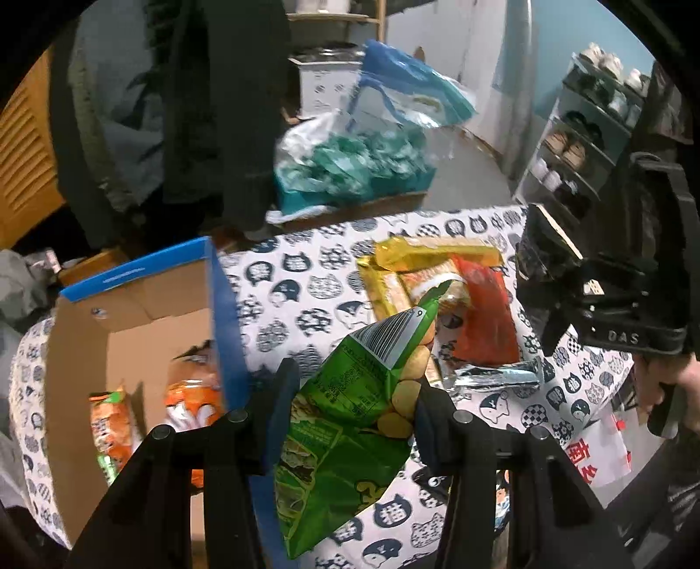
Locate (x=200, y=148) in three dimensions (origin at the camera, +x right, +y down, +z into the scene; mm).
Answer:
(-296, -293, 419)

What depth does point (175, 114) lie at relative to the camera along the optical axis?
0.33 meters

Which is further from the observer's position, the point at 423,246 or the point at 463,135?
the point at 463,135

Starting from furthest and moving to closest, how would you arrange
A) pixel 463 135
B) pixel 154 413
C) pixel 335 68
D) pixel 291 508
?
1. pixel 463 135
2. pixel 335 68
3. pixel 154 413
4. pixel 291 508

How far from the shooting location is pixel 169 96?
299 mm

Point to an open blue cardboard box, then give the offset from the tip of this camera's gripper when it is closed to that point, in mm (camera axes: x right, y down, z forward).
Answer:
(131, 332), offset (-290, 15, 140)

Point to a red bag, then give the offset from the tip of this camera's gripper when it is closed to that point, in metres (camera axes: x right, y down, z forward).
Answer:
(486, 319), offset (0.168, -0.005, 0.166)

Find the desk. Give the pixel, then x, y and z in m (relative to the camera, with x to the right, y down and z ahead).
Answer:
(306, 297), at (-0.048, 0.003, 0.308)

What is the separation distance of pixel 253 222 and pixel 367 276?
23.7 cm

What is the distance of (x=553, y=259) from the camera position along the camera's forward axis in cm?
15.1

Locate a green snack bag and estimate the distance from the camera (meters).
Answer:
(350, 407), 0.097 meters

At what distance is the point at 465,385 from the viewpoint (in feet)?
0.86

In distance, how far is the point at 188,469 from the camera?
0.06 meters

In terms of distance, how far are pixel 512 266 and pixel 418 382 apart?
39.1cm

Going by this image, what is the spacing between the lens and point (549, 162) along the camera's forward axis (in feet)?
2.74

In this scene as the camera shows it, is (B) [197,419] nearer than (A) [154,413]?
Yes

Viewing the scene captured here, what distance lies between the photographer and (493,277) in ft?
1.06

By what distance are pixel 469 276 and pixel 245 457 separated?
332 mm

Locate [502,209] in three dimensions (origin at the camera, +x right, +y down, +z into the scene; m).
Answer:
(0.290, -0.160, 0.426)

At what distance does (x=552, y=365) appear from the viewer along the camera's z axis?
0.29m

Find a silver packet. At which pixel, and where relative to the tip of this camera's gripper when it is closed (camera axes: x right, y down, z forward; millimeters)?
(495, 377), offset (166, 58, 131)

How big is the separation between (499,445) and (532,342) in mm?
337
